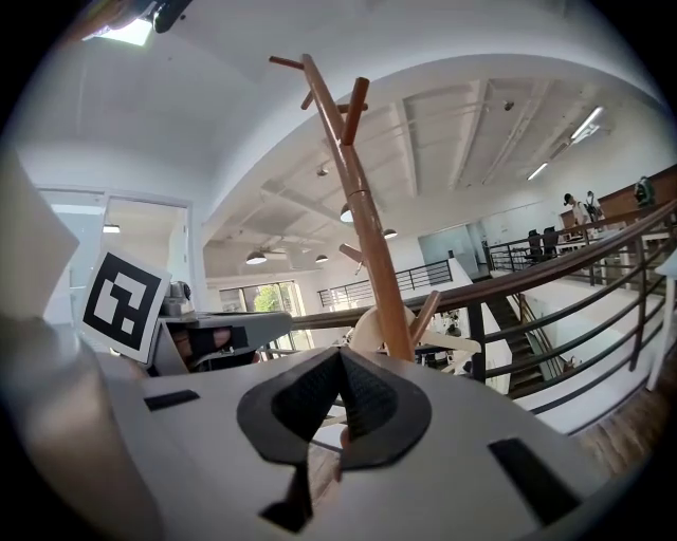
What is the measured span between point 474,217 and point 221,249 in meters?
8.172

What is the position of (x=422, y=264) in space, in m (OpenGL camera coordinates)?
(3.004, 0.127, -5.463)

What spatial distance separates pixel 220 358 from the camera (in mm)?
116

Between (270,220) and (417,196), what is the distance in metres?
5.152

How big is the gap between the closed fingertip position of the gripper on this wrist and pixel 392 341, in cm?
10.5

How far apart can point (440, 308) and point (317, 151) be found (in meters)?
3.324

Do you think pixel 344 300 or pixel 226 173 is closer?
pixel 226 173

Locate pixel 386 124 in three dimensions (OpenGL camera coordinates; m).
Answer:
(0.904, 2.837, -2.435)

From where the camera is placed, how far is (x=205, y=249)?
3592 mm

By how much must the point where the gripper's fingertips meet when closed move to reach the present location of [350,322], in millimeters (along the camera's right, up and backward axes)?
(58, -228, -683)

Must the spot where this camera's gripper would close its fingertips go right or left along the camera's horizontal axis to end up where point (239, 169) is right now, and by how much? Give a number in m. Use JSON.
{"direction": "left", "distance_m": 0.890}

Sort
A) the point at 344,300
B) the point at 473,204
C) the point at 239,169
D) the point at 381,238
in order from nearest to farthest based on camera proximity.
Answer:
the point at 381,238
the point at 239,169
the point at 473,204
the point at 344,300

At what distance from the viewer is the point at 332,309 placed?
7183 mm

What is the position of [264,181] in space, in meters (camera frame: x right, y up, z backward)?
(-0.664, 0.765, -1.222)

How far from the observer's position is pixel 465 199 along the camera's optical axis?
4.475 m

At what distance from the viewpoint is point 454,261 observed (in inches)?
173.06

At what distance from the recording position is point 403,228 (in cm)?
561.7

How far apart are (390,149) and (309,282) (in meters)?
6.069

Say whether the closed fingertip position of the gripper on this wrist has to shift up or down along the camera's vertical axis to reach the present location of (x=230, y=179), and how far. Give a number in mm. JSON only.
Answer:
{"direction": "up", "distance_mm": 904}

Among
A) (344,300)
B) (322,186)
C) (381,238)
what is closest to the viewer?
(381,238)

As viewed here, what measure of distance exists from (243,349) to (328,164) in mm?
2961

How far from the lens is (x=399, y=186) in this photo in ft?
15.786

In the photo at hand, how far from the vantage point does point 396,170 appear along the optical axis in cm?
397.9

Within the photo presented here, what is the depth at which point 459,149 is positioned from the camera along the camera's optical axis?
10.057 feet

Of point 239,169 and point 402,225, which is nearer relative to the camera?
point 239,169

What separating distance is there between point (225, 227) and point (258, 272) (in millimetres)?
1787

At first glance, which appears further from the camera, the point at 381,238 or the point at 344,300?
the point at 344,300
